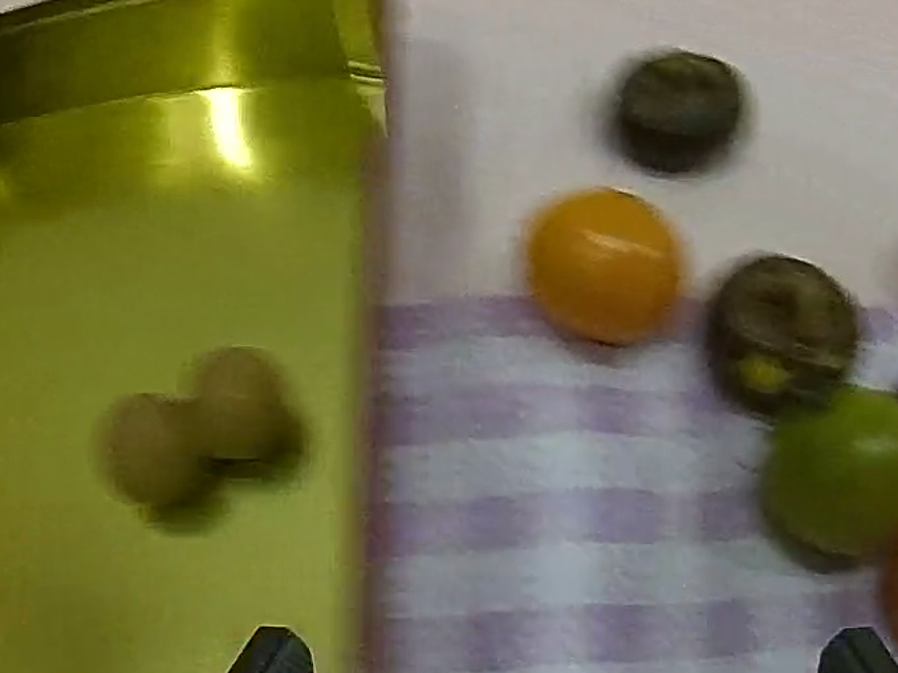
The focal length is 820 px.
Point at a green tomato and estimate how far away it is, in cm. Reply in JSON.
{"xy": [848, 465], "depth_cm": 16.1}
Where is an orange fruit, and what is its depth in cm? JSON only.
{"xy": [605, 255], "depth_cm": 18.1}
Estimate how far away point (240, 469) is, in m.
0.18
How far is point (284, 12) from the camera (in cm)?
21.0
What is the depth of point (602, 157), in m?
0.23
